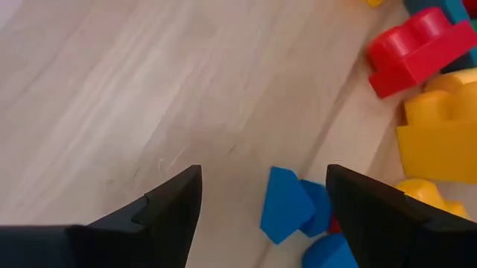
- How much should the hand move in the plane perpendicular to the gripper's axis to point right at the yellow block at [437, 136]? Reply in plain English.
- Shift 114 mm to the right and 4 mm up.
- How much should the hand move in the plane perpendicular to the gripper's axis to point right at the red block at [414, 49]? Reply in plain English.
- Shift 101 mm to the right and 56 mm up.
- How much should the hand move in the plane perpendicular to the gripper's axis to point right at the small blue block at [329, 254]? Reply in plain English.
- Shift 43 mm to the right and 60 mm down.
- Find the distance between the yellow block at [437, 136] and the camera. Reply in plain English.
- Roughly 151 mm.
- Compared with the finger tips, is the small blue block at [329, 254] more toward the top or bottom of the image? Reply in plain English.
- The small blue block at [329, 254] is nearer the bottom of the image than the finger tips.
